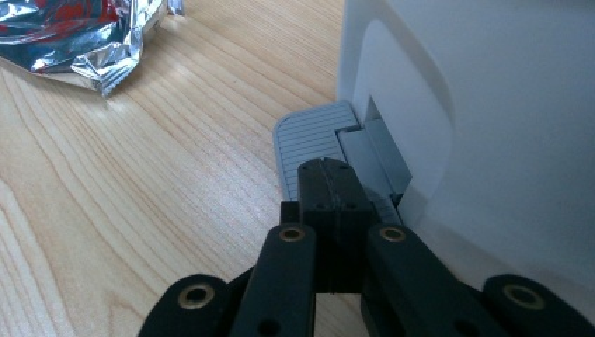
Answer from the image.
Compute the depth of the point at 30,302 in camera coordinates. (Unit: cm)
10.4 centimetres
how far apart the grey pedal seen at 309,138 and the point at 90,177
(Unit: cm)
10.0 centimetres
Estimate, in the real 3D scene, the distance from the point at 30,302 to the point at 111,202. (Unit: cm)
4.2 centimetres
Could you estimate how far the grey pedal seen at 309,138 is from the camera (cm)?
11.8 centimetres
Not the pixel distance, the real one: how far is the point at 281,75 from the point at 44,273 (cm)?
14.3 centimetres
